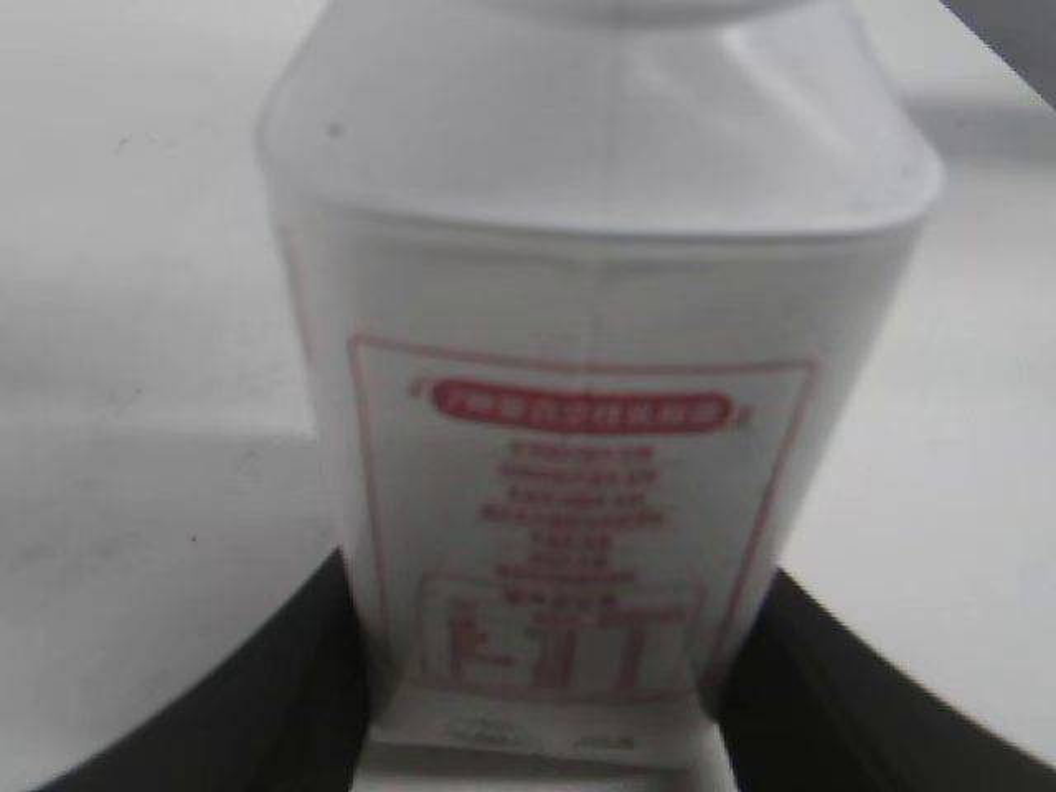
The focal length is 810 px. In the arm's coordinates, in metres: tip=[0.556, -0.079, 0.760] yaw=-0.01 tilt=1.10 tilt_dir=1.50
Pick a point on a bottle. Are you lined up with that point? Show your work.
Bottle: at (594, 398)
Where the gripper would land, going straight down: (541, 617)
Gap right in the picture ≈ -0.003 m
Gap up in the picture ≈ -0.010 m, ignoring height (the point only appears above the landing spot because of the viewpoint)
Picture right, in the arm's axes = (cos(yaw), sin(yaw)) = (cos(-0.01), sin(-0.01)) = (1.000, -0.010)
Picture up, in the arm's axes = (-sin(yaw), cos(yaw)) = (0.010, 1.000)
Move = gap right * picture right + gap up * picture up = -0.003 * (1.000, -0.010) + (-0.010) * (0.010, 1.000) = (-0.003, -0.010) m
Goal = tip + move = (0.556, -0.079) + (-0.003, -0.010) = (0.553, -0.089) m
Distance to move = sqrt((-0.003)^2 + (-0.010)^2) = 0.010 m
Lined up (within 0.02 m)? 0.010 < 0.02, so yes
